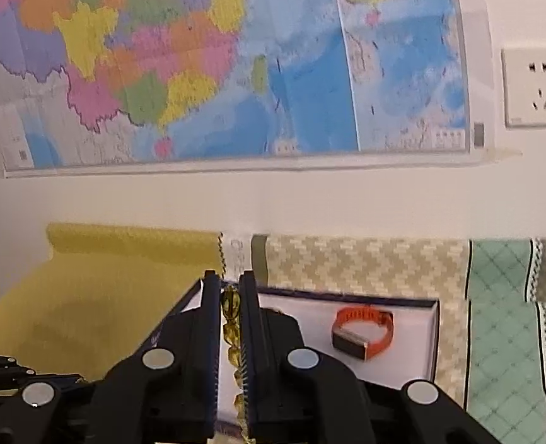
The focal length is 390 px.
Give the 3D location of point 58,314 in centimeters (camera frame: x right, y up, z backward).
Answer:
(-31.6, -14.6, -50.6)

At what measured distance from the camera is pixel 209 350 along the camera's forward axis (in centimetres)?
8.7

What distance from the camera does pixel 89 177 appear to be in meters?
0.633

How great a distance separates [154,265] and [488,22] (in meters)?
0.578

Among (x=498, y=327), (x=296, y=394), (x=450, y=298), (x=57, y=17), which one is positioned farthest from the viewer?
(x=57, y=17)

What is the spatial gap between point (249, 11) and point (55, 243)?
60.4 centimetres

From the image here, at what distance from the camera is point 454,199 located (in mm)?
433

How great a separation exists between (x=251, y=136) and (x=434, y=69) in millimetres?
242

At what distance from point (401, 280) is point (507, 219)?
15.6 cm

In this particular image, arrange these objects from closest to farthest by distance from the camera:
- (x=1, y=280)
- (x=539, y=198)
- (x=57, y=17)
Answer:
1. (x=539, y=198)
2. (x=57, y=17)
3. (x=1, y=280)

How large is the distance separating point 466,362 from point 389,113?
0.919ft

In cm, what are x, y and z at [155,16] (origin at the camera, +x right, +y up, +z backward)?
(-14.9, 26.7, -43.7)

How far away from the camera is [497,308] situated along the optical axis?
37.4 centimetres

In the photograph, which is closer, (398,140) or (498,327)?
(498,327)

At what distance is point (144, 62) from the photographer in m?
0.480

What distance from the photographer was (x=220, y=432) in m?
0.317

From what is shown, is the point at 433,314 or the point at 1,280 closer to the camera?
the point at 433,314

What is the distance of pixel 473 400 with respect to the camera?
294mm

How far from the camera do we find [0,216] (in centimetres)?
84.9

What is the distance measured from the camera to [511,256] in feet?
1.351

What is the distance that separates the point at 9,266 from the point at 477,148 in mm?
1191

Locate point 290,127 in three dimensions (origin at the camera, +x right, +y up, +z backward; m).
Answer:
(0.022, 0.114, -0.462)

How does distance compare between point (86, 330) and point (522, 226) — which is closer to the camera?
point (522, 226)
